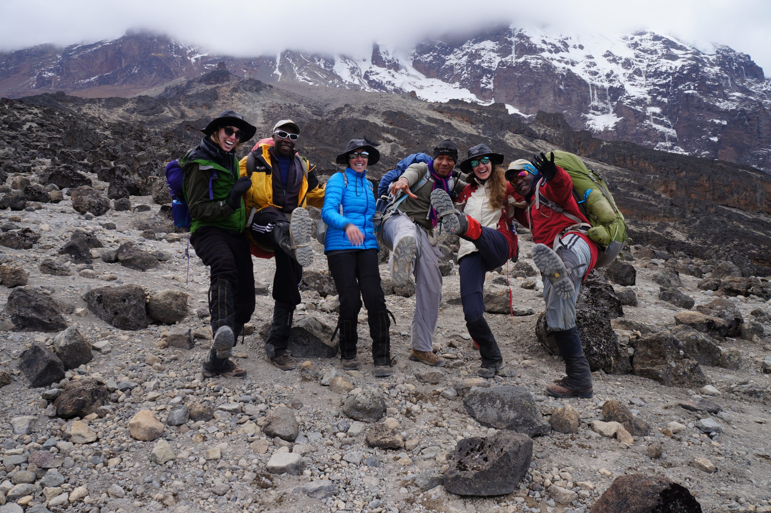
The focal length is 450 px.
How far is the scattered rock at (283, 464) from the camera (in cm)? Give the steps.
Opposite edges: (266, 463), (305, 466)
Actual span ≈ 20.8 cm
Span in pixels = √((305 - 266)² + (466 - 463)²) = 39 px
Distance = focal length × actual span / span in pixels = 450 × 20.8 / 39 = 240.0 cm
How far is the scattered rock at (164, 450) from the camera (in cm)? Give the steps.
Opposite edges: (149, 457), (171, 446)
Actual span ≈ 13.1 cm
Span in pixels = √((171 - 149)² + (457 - 446)²) = 25 px
Distance = focal length × actual span / span in pixels = 450 × 13.1 / 25 = 235.8 cm
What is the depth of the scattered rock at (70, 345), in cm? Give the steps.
Opposite edges: (65, 329), (85, 364)
Actual span ≈ 28.7 cm
Span in pixels = √((85 - 65)² + (364 - 329)²) = 40 px
Distance = focal length × actual span / span in pixels = 450 × 28.7 / 40 = 322.9 cm
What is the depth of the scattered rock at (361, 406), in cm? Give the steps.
Opposite edges: (342, 405), (385, 405)
Actual span ≈ 29.5 cm
Span in pixels = 385 - 342 = 43 px
Distance = focal length × actual span / span in pixels = 450 × 29.5 / 43 = 308.7 cm
